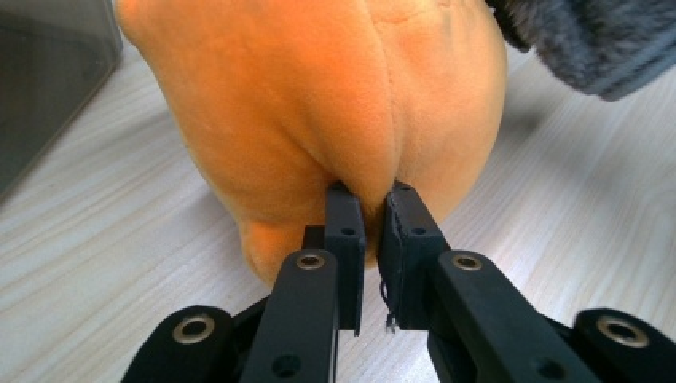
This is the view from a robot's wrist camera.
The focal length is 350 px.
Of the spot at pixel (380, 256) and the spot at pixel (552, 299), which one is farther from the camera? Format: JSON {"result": "spot at pixel (552, 299)"}
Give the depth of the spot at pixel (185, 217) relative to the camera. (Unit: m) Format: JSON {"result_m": 0.158}
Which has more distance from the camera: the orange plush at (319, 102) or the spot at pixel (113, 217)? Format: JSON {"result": "spot at pixel (113, 217)"}
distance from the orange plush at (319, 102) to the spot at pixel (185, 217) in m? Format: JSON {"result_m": 0.096}
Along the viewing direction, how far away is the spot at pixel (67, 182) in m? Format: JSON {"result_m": 0.157}
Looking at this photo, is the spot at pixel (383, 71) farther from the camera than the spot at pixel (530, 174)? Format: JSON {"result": false}
